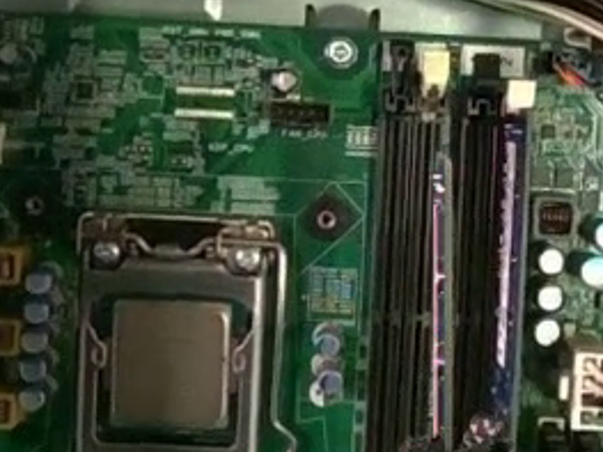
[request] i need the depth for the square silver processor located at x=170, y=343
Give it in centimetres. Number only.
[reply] 22.9
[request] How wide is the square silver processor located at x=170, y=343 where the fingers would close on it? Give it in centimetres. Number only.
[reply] 2.9
